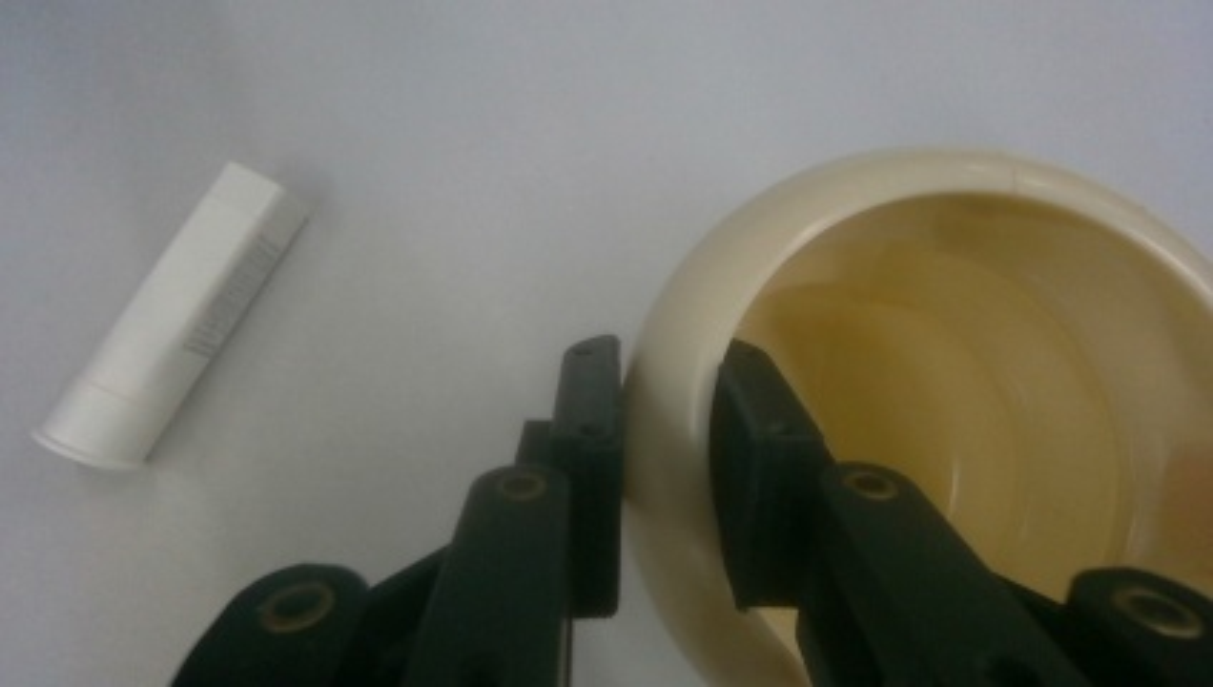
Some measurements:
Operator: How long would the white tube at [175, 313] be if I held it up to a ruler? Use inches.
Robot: roughly 3.5 in
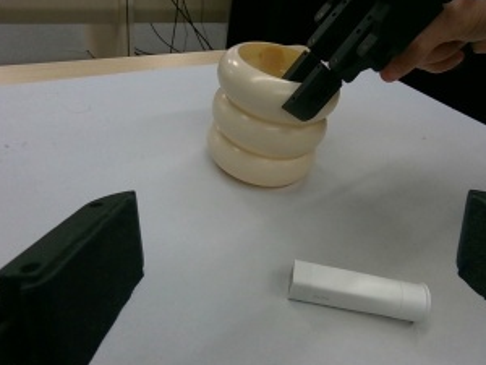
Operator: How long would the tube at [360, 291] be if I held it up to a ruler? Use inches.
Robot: roughly 3.6 in
